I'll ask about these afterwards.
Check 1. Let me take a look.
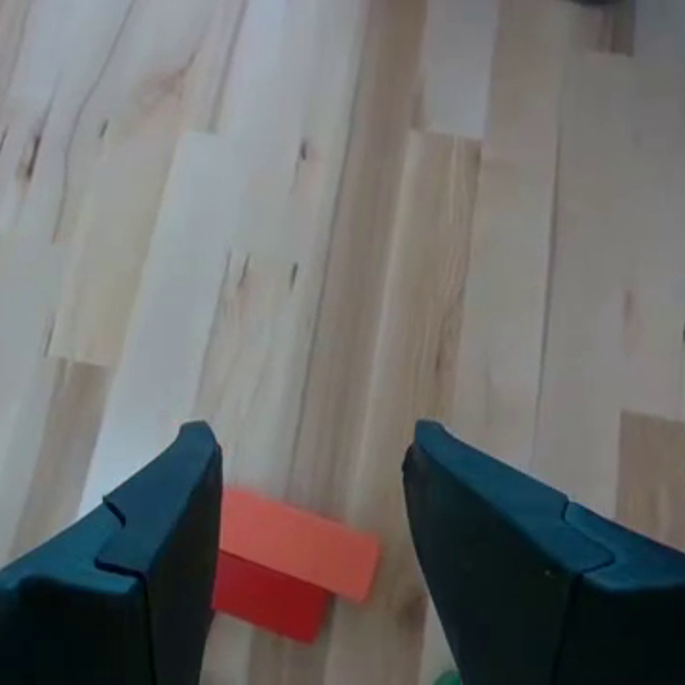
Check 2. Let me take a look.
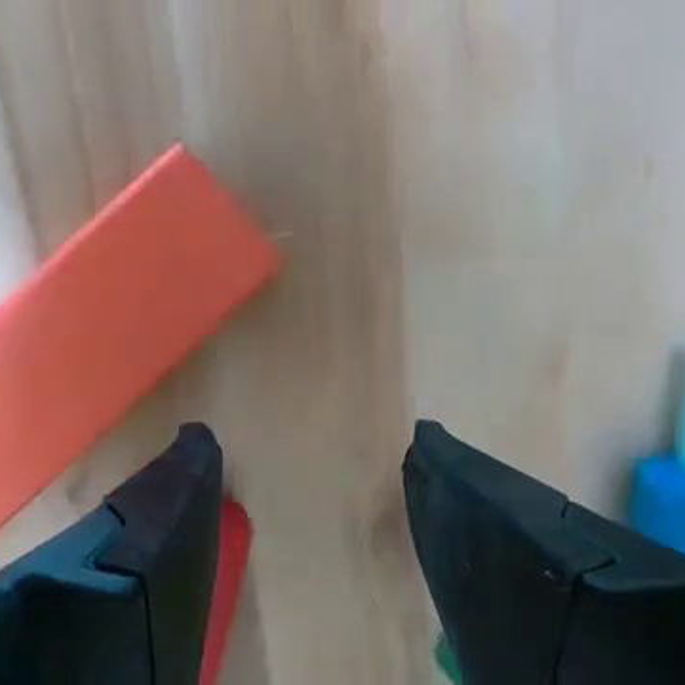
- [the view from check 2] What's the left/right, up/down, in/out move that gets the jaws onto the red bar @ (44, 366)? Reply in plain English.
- My fingers reach the red bar @ (44, 366) once I move 47mm left, 16mm up and 4mm forward.
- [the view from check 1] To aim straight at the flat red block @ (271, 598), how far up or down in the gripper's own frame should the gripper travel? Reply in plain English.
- In the gripper's frame, the flat red block @ (271, 598) sits relative to its pointing line, up or down, at 144mm down.
